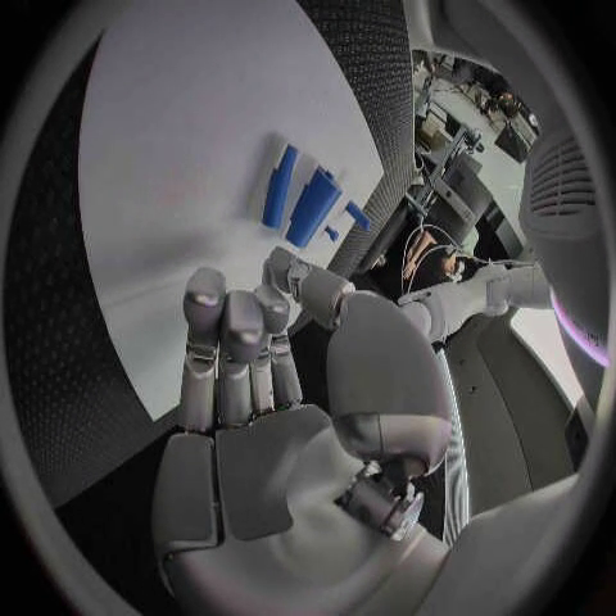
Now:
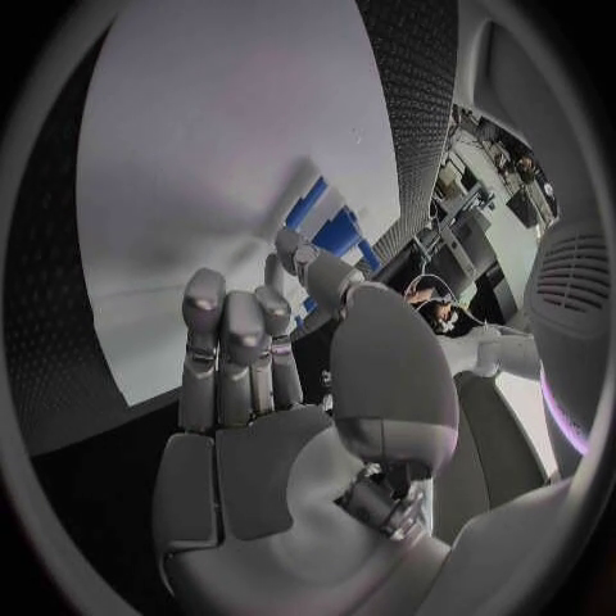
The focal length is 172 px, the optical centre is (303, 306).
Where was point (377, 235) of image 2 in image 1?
[365, 197]
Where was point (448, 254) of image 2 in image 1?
[444, 204]
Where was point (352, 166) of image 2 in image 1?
[321, 132]
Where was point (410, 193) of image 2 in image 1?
[389, 150]
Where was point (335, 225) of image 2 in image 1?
[313, 187]
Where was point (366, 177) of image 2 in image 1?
[338, 140]
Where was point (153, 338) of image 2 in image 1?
[164, 339]
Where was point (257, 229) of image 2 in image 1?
[241, 209]
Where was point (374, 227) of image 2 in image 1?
[359, 190]
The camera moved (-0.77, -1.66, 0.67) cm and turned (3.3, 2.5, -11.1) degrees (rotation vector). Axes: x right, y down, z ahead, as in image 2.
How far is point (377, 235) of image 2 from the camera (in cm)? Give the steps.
Match in image 1: (365, 197)
Lens distortion: too large to triangulate
Depth ~ 29.9 cm
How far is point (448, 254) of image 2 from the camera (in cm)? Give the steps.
Match in image 1: (444, 204)
Lens distortion: too large to triangulate
Depth ~ 97.9 cm
